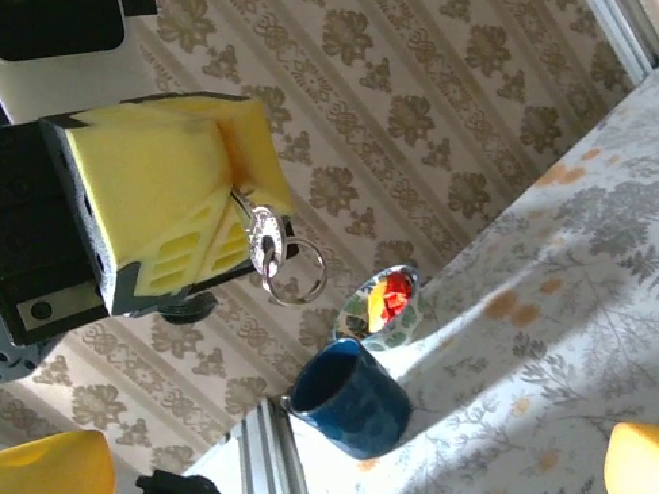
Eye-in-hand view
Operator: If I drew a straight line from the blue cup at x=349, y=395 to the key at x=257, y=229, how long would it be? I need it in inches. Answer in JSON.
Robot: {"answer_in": 14.8}
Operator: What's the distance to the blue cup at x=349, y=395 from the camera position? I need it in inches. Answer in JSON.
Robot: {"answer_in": 18.4}
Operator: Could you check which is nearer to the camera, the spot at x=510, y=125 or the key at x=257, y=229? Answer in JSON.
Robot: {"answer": "key at x=257, y=229"}
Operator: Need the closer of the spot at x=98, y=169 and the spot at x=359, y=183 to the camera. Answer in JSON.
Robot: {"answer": "spot at x=98, y=169"}
